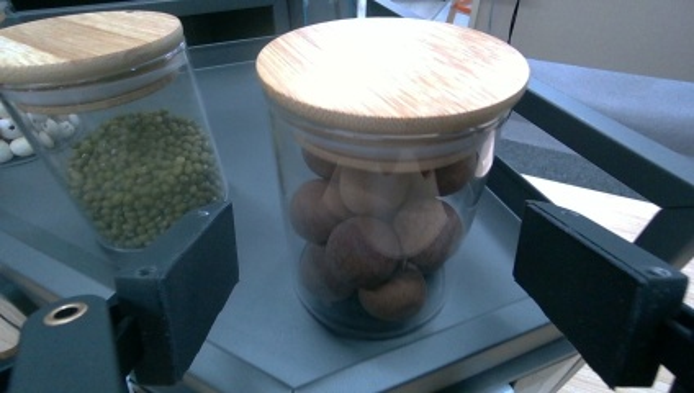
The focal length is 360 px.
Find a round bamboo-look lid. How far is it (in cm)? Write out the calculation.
Location: (369, 76)
Edges: (259, 76), (527, 76)
Size in pixels = 527 - 259 = 268 px
Physical size: about 5.9 cm
Distance = focal length * physical size / size in pixels = 360 * 5.9 / 268 = 7.9 cm
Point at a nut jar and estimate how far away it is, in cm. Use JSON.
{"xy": [393, 92], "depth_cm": 7.3}
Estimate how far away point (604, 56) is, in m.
1.228
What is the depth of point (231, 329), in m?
0.127
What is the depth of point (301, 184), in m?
0.089
